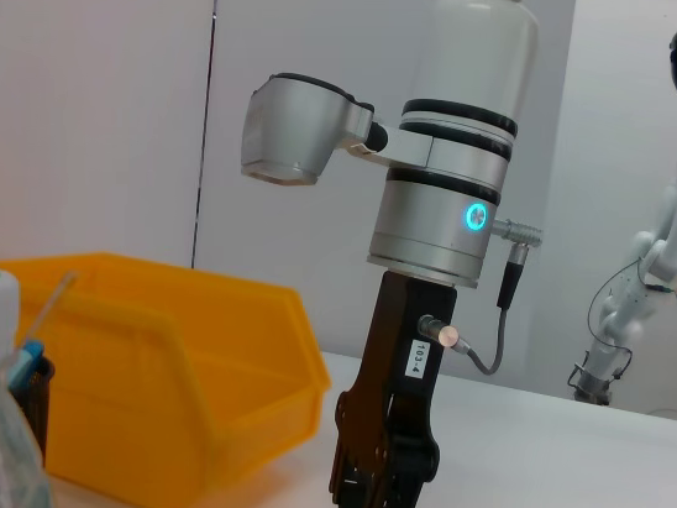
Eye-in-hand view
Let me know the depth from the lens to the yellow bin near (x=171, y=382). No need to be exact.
Roughly 407 millimetres.

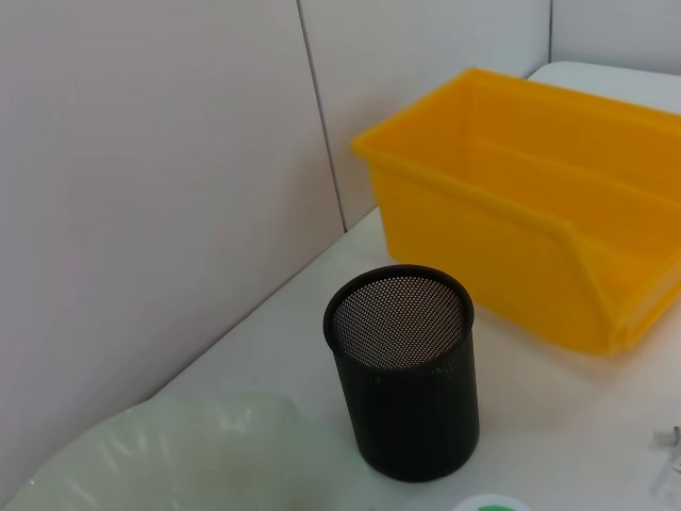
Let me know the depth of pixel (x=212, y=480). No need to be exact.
Roughly 390 millimetres.

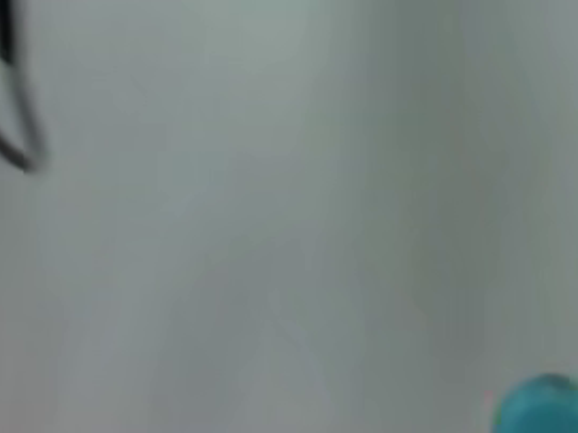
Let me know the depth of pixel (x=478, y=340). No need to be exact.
Roughly 350 millimetres.

